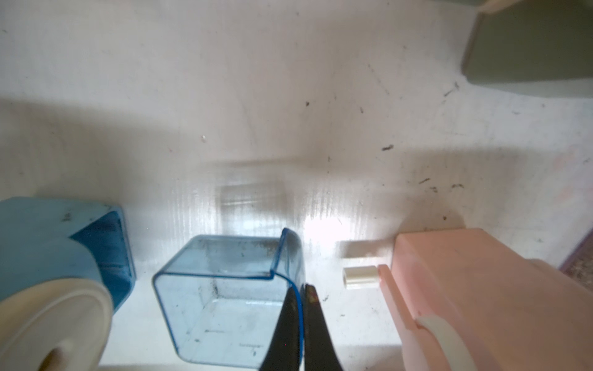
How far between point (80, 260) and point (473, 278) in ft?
0.540

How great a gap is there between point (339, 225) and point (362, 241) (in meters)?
0.020

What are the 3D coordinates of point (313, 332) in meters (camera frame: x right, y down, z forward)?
(0.005, 0.046, 0.069)

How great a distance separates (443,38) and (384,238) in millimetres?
104

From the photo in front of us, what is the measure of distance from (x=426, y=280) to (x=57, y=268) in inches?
5.82

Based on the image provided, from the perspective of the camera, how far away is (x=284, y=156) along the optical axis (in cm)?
11.1

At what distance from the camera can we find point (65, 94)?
0.092m

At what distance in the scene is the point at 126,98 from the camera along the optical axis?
95 mm

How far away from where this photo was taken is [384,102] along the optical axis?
10.6 centimetres

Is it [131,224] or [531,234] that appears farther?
[531,234]

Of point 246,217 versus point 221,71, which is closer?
point 221,71

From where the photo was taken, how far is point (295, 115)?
0.105 metres

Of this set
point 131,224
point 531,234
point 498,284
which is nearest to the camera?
point 498,284

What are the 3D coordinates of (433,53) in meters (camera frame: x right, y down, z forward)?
(0.066, -0.059, 0.100)

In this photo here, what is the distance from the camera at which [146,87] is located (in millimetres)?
94

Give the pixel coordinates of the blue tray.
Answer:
(218,305)

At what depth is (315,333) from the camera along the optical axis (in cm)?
6.9

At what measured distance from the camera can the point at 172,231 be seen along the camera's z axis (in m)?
0.119
